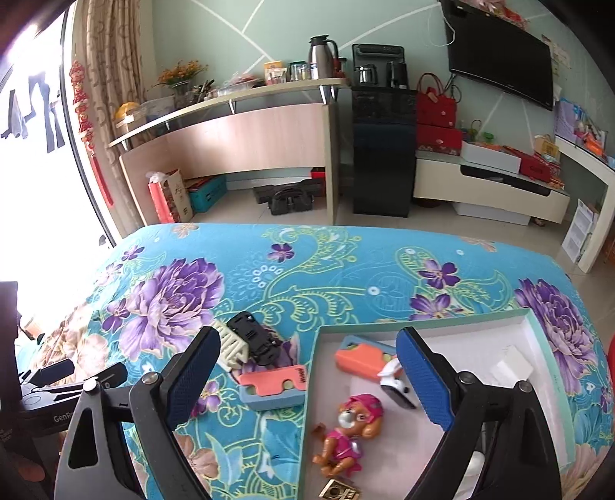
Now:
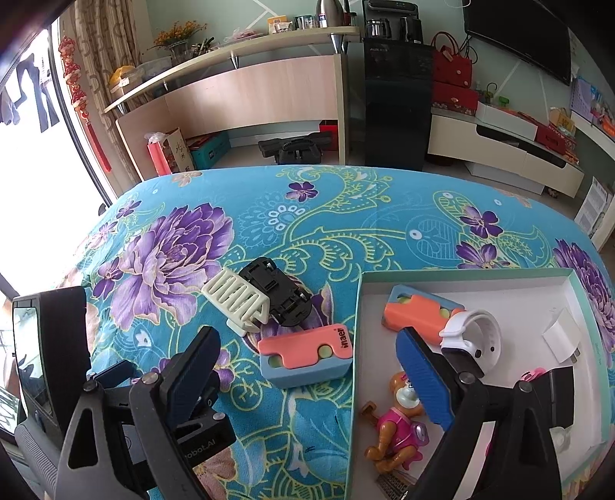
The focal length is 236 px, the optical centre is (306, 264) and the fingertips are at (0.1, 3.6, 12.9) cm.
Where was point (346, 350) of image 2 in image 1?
[304, 384]
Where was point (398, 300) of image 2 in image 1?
[347, 347]
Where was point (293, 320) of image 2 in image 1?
[266, 360]
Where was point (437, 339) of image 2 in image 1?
[376, 377]
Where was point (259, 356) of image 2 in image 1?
[239, 386]
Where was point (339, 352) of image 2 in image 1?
[298, 385]
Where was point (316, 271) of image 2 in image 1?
[288, 323]
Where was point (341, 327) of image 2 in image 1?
[301, 367]
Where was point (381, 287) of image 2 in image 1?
[336, 337]
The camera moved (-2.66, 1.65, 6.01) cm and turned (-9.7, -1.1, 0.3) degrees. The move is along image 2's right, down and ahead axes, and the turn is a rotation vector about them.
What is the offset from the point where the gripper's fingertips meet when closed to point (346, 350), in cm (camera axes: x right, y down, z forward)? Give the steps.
In image 1: (304, 384)
Lens distortion: too large to triangulate
Depth ~ 16.0 cm
Right of the camera ~ 2.9 cm
Down from the camera ~ 6.1 cm
From the fingertips = (right, down, depth) - fingertips = (2.9, 6.1, 16.0) - (0.1, 3.6, 12.9) = (2.8, 2.5, 3.1) cm
Between the fingers? no
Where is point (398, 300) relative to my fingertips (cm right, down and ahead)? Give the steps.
In image 1: (347, 347)
Lens distortion: small
Corrected for the turn = (347, 347) rotated by (9.7, 1.1, -0.3) degrees = (350, 304)
Disparity in x = 350 - 398 = -48 px
Pixels from centre = 350 - 306 = 44 px
Depth = (focal length * move right - pixels from centre * move ahead) / disparity = (236 * (-2.66) - 44 * 6.01) / (-48) = (-627.76 - 264.44) / (-48) = -892.2 / (-48) = 18.6 cm
Right of the camera ~ 7.7 cm
Down from the camera ~ 3.0 cm
From the fingertips = (right, down, depth) - fingertips = (7.7, 3.0, 18.6) - (0.1, 3.6, 12.9) = (7.6, -0.6, 5.7) cm
Between the fingers? no
